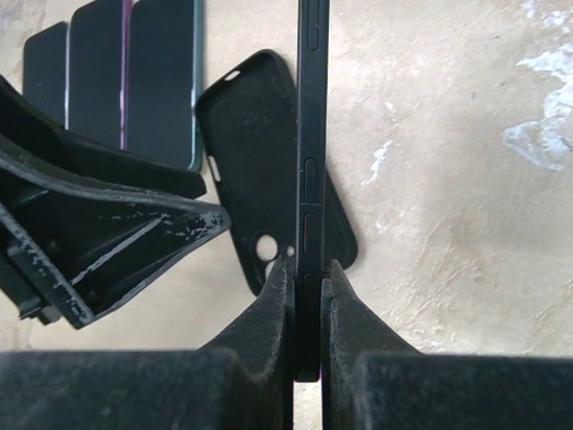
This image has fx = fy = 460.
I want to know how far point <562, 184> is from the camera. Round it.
20cm
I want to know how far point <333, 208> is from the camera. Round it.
27cm
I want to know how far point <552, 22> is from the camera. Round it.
21cm
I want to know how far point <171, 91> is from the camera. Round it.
34cm
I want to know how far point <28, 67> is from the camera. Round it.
45cm
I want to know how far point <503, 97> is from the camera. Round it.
22cm
